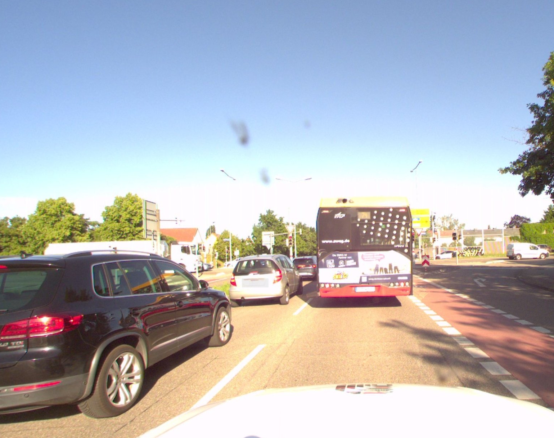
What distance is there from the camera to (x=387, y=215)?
346 inches

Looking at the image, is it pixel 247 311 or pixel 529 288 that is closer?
pixel 247 311

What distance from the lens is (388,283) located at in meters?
8.62

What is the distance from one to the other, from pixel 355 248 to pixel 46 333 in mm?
6713

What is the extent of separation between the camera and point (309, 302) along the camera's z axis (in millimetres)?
10842

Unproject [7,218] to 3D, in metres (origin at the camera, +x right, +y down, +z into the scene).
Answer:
(-44.02, 0.41, 72.44)

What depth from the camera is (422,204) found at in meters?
28.8

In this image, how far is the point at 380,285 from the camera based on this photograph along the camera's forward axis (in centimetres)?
867

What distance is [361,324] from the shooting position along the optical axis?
856 centimetres

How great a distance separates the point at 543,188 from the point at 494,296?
6.04m

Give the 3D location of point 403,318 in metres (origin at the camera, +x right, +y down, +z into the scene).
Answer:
(2.93, 2.26, 7.47)

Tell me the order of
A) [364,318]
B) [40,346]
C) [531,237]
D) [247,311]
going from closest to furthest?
1. [40,346]
2. [364,318]
3. [247,311]
4. [531,237]

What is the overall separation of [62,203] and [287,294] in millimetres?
64503

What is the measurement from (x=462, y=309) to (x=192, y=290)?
21.4ft

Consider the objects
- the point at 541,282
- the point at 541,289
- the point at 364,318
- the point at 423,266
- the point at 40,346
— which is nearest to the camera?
the point at 40,346

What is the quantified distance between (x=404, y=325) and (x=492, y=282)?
424 inches

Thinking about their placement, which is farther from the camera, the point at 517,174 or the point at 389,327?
the point at 517,174

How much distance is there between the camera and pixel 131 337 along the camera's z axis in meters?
4.29

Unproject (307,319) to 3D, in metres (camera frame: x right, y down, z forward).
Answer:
(0.76, 2.33, 8.11)

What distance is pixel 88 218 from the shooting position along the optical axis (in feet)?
259

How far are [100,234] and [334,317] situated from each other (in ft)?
199

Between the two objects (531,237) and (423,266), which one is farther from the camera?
(531,237)

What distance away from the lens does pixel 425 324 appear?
6653mm
